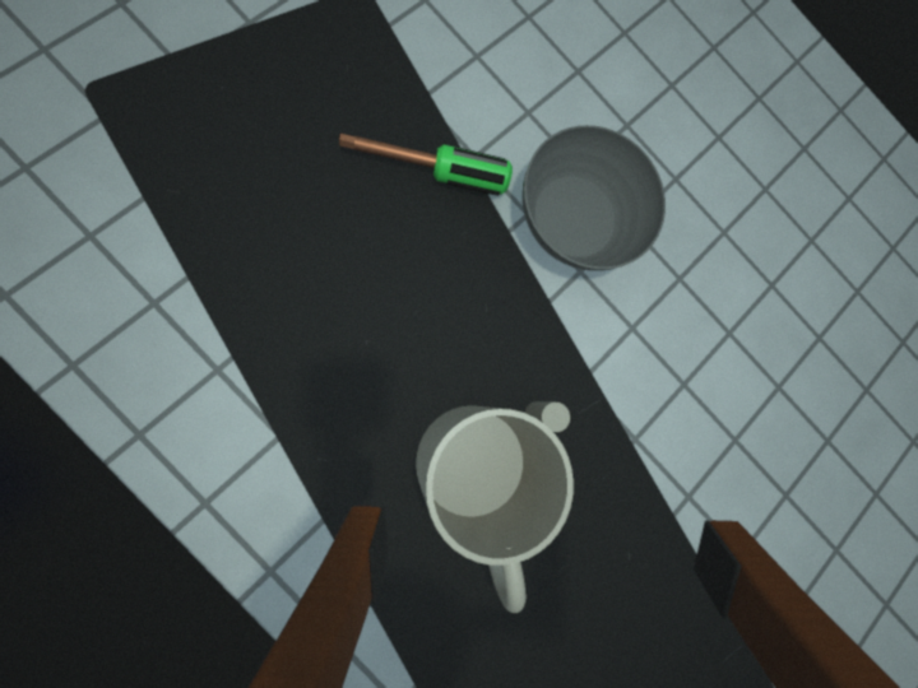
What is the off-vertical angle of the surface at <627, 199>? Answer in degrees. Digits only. 37
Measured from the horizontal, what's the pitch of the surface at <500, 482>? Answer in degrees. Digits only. 0
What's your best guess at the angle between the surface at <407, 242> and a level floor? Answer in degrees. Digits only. 0
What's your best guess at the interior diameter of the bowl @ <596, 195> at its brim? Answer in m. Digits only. 0.095
